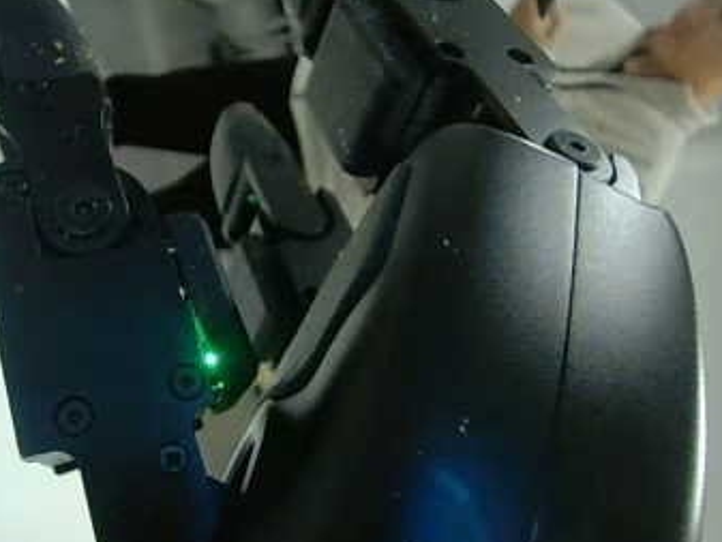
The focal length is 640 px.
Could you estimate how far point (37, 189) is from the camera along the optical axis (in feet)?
0.237

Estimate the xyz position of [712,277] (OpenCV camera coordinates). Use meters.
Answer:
(1.354, 0.025, 2.812)

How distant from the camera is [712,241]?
2795 millimetres

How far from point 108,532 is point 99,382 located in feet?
0.053

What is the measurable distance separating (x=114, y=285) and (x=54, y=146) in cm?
1.9

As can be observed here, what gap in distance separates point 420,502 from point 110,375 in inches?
1.41

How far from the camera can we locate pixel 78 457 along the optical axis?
0.066 metres

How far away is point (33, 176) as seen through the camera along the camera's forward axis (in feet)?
0.239

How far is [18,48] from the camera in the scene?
78mm

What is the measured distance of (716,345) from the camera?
2.839 meters

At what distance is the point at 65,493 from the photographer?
0.395m

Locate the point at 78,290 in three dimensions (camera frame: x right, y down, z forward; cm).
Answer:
(-3.3, 0.2, 7.1)

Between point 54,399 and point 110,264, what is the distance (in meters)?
0.017

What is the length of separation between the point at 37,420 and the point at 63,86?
0.138 ft

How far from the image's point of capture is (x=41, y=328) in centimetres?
6.9

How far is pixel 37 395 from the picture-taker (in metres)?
0.067

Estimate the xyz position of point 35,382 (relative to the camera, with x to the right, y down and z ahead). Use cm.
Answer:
(-3.6, 1.3, 6.7)
